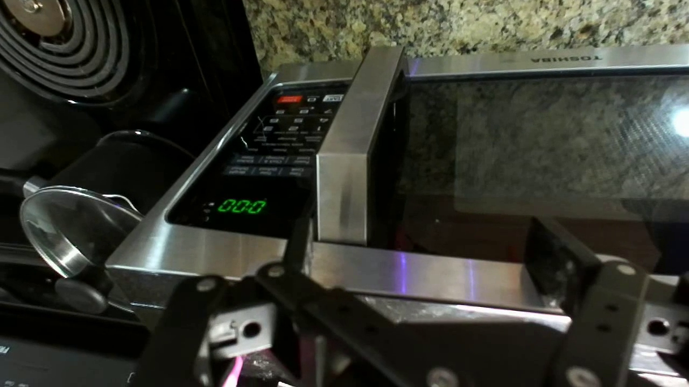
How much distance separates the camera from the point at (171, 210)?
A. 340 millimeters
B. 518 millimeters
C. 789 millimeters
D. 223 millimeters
D

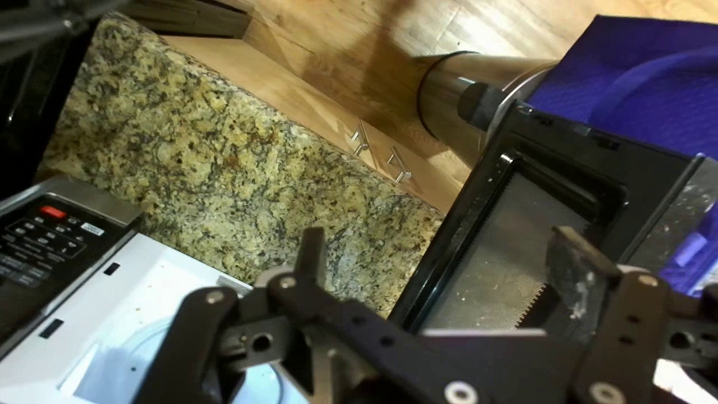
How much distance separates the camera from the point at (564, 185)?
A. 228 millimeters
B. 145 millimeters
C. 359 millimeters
C

